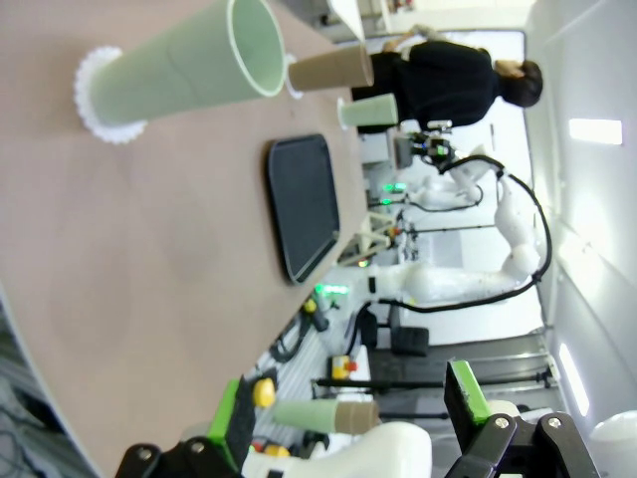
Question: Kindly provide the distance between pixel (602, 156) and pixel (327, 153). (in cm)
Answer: It's about 277.0 cm.

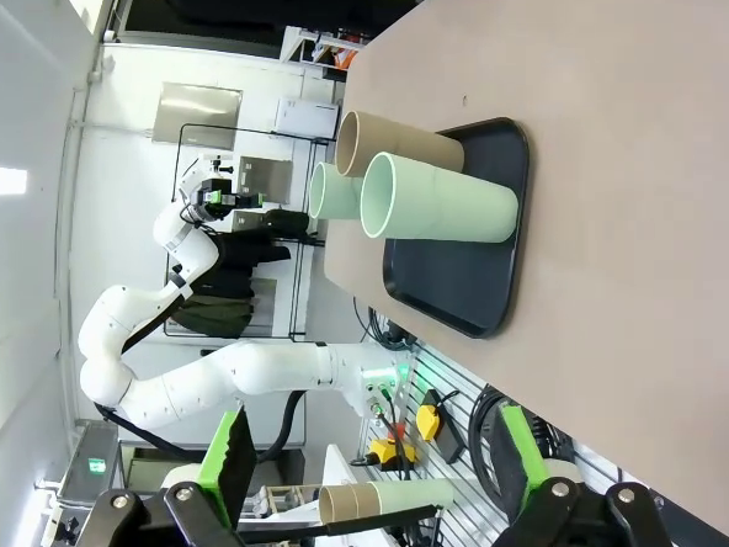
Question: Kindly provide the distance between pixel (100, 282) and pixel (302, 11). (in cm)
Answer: It's about 308.9 cm.

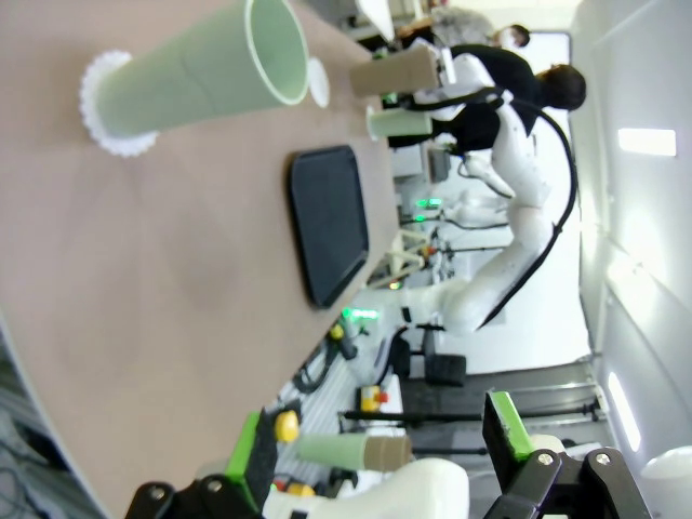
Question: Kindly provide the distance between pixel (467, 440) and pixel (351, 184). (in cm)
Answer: It's about 327.7 cm.

